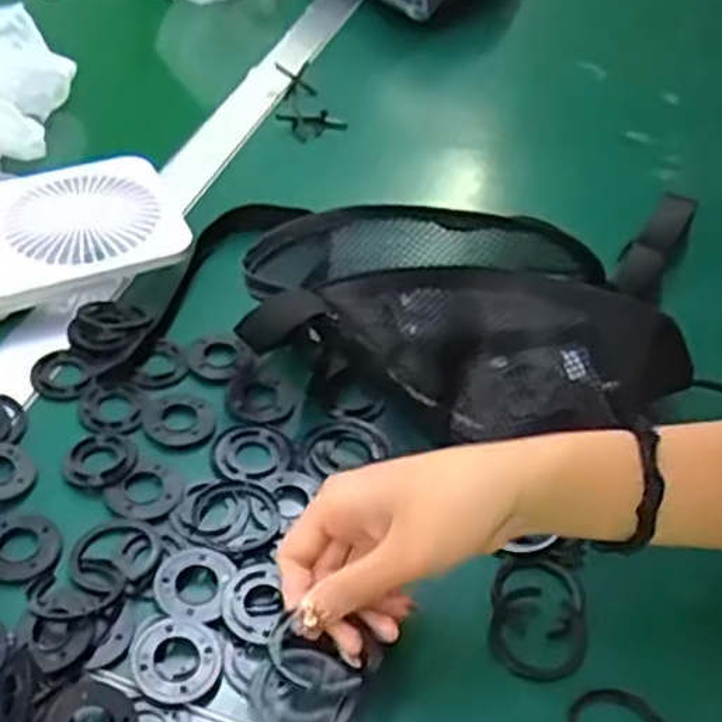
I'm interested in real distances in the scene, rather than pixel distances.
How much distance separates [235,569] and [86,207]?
1.035 feet

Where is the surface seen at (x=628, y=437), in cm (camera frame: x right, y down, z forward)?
(12.4, 3.7, 41.1)

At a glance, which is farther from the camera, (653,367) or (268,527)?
(653,367)

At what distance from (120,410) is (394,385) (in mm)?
172

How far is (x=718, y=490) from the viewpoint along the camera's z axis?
16.33 inches

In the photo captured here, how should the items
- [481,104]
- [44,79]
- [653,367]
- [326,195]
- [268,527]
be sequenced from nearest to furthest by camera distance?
[268,527] → [653,367] → [44,79] → [326,195] → [481,104]

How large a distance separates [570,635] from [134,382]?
0.31 meters

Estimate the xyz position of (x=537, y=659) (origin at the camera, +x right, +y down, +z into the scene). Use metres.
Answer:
(0.092, 0.156, 0.442)

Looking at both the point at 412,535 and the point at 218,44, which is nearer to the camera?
the point at 412,535

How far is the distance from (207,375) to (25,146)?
271 millimetres

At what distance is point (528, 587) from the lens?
0.47m

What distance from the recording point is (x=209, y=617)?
1.414 ft

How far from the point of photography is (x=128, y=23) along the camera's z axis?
1.35m

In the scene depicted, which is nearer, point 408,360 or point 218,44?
point 408,360

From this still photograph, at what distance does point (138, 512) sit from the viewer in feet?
1.56

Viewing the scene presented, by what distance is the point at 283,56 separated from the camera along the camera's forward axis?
0.86 m

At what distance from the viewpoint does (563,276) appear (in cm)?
58.3

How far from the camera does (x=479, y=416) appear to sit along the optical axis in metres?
0.51

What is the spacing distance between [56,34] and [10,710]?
1.24 m

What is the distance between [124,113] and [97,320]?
0.97 meters

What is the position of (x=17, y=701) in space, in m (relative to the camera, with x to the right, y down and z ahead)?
(-0.157, 0.156, 0.372)

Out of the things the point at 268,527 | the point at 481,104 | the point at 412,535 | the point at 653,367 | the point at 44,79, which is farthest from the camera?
the point at 481,104

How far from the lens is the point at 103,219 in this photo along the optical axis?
62.5cm
